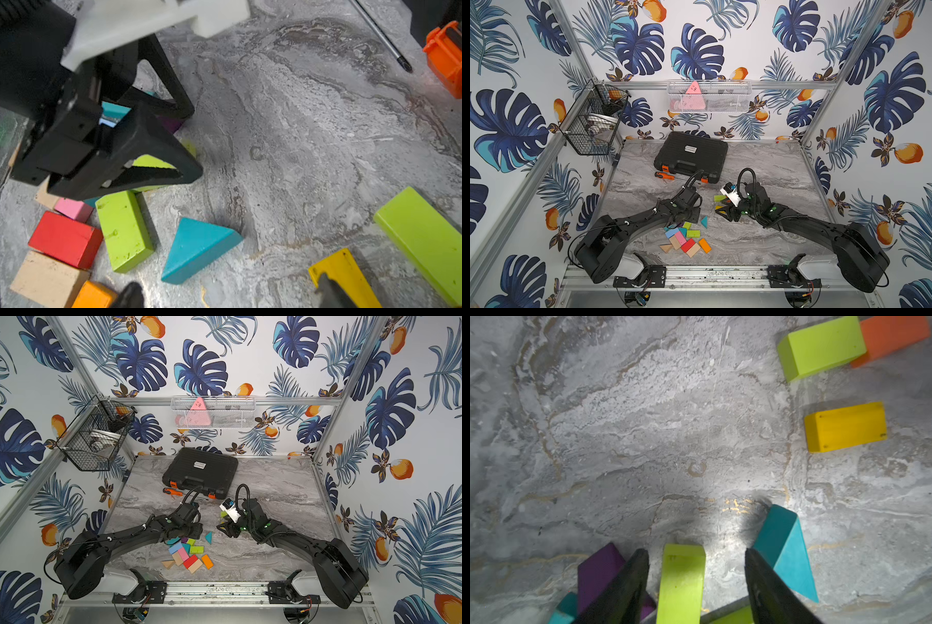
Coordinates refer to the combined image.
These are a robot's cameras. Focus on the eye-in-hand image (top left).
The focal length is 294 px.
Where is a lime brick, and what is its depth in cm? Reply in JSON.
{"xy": [435, 246], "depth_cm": 17.6}
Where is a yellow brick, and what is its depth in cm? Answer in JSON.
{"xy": [358, 283], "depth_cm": 17.6}
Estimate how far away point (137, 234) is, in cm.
22.9
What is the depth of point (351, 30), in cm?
29.3
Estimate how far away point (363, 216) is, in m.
0.21
